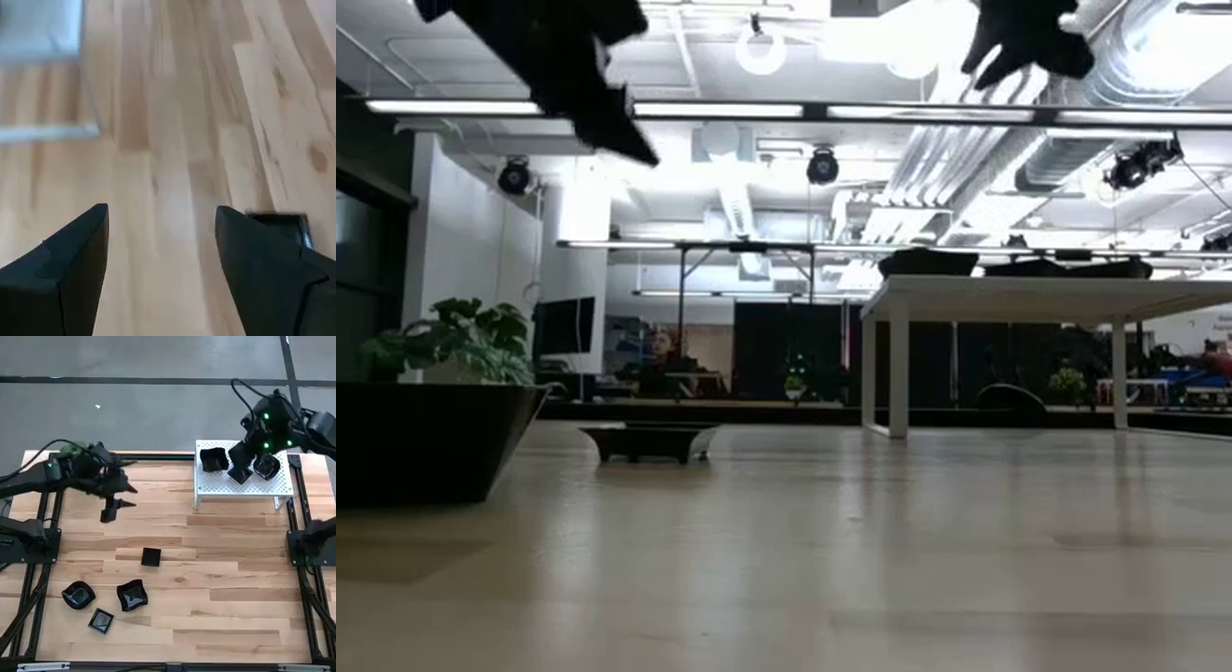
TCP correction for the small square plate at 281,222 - Right: 13.6 centimetres, down: 10.7 centimetres
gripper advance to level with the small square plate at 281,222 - 18.5 centimetres
